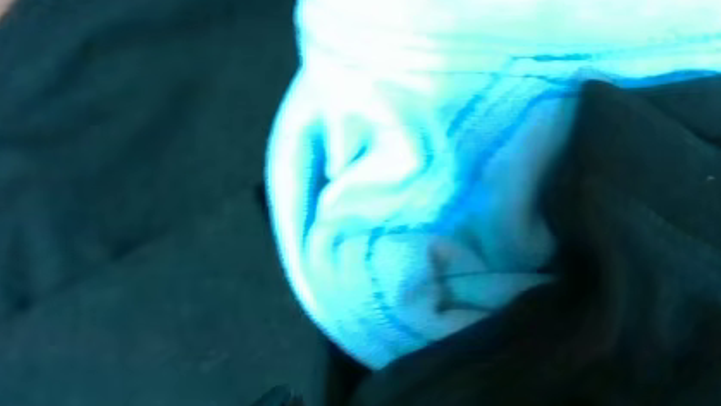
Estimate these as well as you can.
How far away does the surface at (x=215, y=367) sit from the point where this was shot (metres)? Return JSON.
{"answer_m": 0.12}
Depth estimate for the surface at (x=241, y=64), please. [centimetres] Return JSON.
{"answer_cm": 12}
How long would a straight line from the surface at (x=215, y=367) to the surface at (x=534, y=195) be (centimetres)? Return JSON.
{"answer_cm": 7}
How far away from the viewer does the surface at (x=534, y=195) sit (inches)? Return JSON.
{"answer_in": 4}
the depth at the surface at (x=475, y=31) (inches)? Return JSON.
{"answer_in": 4}
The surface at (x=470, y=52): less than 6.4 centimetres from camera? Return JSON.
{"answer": false}
